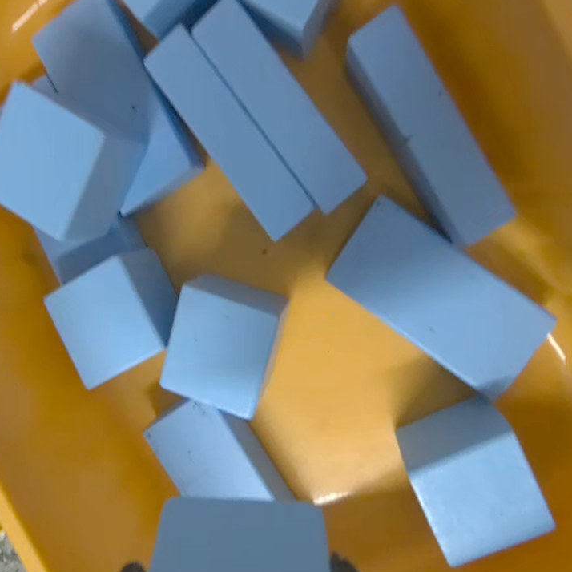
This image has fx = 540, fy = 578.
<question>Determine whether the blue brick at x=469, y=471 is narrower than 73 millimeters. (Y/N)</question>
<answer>Y</answer>
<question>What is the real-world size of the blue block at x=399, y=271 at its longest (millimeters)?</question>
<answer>61 millimeters</answer>
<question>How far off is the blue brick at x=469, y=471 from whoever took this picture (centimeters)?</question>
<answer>15.0 centimeters</answer>
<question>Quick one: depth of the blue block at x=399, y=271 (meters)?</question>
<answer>0.158 meters</answer>
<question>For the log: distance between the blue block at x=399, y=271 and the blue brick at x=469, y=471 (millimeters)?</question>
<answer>56 millimeters</answer>
